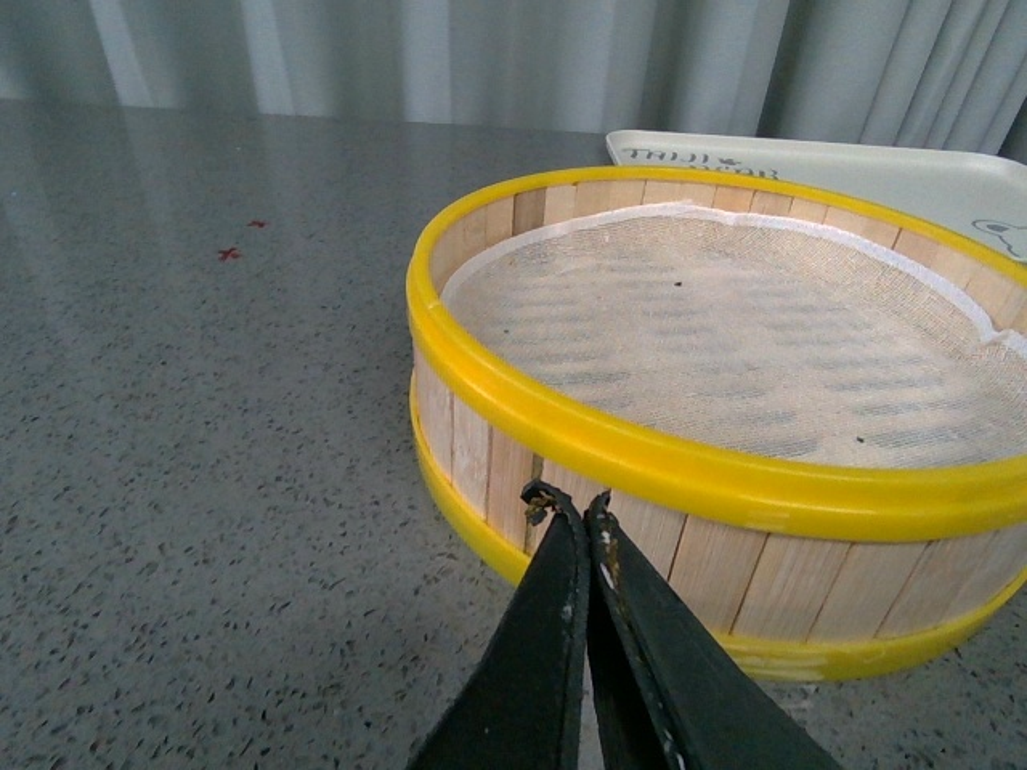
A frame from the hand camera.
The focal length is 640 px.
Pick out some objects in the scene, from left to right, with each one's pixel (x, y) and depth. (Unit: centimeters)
1. round wooden steamer basket: [801, 571], 13.8 cm
2. white plastic tray: [981, 198], 54.3 cm

